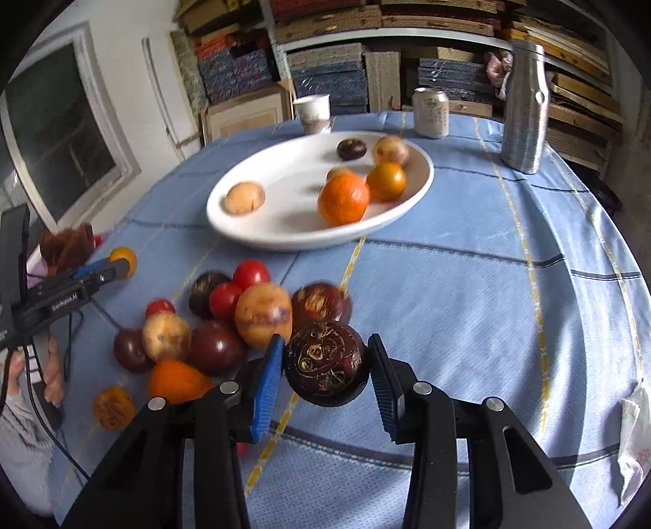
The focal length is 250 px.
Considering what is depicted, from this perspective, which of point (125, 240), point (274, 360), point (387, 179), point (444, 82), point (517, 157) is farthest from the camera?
point (444, 82)

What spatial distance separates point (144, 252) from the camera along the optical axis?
0.291 m

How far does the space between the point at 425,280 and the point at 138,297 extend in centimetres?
29.6

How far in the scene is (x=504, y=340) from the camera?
0.133 meters

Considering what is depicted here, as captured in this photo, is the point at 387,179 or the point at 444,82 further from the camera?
the point at 444,82

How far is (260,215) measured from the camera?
0.262 m

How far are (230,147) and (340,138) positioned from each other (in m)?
0.349

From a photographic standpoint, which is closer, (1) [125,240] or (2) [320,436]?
(2) [320,436]

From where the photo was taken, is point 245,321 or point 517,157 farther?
point 517,157

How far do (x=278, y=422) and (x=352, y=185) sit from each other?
0.177 m

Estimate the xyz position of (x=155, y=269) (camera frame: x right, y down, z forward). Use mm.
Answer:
(-211, -10, 256)

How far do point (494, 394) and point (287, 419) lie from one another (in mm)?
125

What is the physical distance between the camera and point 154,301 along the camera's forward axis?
0.589 feet

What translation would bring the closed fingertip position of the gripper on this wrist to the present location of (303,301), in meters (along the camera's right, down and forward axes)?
(-0.016, -0.021, 0.031)

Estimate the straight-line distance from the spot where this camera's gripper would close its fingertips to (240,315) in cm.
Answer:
5.5

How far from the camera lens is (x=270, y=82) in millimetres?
1097

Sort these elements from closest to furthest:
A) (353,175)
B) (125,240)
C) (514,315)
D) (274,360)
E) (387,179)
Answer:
(274,360), (514,315), (353,175), (387,179), (125,240)

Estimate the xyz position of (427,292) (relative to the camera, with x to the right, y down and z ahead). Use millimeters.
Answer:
(72, 11, 172)

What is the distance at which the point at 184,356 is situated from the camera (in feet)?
0.508

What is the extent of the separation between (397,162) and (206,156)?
50.7 cm

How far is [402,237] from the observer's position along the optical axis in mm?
214

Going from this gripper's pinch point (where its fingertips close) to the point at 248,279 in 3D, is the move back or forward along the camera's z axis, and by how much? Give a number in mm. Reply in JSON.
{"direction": "forward", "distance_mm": 47}

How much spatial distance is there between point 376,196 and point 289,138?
0.354 m

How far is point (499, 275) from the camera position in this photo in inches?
6.58

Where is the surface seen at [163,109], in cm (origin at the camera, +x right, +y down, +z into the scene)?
(-96.9, -99.7, 99.2)

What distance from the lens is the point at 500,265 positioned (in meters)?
0.173

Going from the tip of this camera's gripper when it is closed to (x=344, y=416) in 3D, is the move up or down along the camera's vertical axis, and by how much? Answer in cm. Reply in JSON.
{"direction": "down", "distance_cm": 4.2}
